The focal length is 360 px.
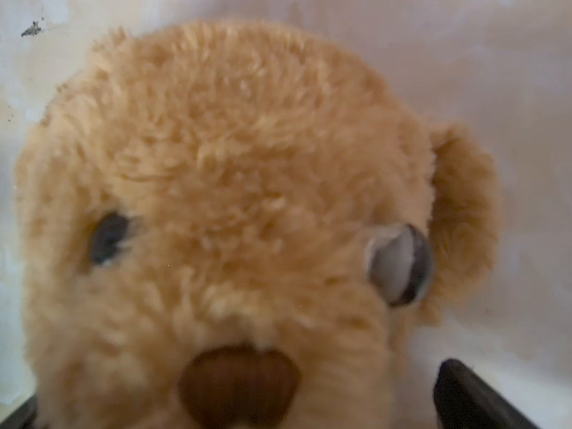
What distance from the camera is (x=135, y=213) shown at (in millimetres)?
65

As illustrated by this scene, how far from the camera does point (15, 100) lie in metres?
0.177

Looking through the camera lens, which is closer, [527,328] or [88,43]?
[527,328]

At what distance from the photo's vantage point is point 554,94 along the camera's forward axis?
0.402ft

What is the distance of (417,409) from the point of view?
0.459 feet

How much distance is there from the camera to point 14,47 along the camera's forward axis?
176mm

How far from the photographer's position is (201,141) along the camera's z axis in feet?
0.222

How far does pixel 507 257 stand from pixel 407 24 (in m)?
0.084

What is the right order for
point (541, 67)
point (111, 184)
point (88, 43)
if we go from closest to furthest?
point (111, 184) → point (541, 67) → point (88, 43)

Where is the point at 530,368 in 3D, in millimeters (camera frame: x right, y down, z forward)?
(80, 46, 131)

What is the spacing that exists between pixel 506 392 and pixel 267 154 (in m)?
0.120

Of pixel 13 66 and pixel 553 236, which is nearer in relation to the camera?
pixel 553 236

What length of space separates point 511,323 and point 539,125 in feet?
0.206

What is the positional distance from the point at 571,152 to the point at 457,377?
0.081 m

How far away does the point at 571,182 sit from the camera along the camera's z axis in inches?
4.87

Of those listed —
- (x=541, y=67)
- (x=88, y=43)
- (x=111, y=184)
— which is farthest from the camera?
(x=88, y=43)

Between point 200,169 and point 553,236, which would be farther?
point 553,236

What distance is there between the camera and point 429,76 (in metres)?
0.131

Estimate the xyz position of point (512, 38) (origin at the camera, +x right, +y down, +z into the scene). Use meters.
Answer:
(0.077, -0.057, 0.124)

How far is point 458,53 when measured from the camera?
0.128m

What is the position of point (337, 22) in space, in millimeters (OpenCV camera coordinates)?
(20, -71, 137)

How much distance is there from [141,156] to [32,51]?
165 mm

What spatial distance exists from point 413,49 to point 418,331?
0.096m
